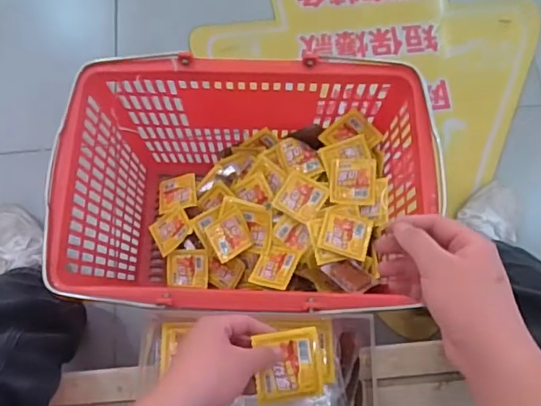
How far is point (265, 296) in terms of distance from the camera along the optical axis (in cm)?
58.5

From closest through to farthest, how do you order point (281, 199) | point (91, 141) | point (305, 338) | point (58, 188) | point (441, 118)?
point (305, 338)
point (58, 188)
point (91, 141)
point (281, 199)
point (441, 118)

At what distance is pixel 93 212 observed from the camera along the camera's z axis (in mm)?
705

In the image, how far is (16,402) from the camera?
46.3cm

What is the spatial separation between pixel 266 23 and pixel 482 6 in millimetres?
421

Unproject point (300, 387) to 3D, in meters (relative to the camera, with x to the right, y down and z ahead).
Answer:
(0.030, 0.182, 0.502)

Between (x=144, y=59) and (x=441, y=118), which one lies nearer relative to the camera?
(x=144, y=59)

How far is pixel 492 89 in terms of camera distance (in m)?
0.964

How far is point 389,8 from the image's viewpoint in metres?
1.016

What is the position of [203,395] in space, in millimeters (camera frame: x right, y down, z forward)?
(-53, 152, 399)

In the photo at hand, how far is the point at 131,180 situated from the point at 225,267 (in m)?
0.212

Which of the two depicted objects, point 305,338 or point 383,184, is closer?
point 305,338

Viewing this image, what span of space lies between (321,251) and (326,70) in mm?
253

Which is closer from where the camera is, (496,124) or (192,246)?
(192,246)

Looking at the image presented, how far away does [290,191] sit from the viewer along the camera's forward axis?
2.588 feet

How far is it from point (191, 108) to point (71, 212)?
9.35 inches

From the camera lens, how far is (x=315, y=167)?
2.578ft

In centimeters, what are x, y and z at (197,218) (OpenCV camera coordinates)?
(-12.0, 2.6, 83.0)

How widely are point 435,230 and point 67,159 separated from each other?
0.463 metres

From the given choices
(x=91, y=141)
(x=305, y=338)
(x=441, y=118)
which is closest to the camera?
(x=305, y=338)

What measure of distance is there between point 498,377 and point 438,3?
0.866m

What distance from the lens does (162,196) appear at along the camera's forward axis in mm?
887

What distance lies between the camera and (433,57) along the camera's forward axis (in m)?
0.980
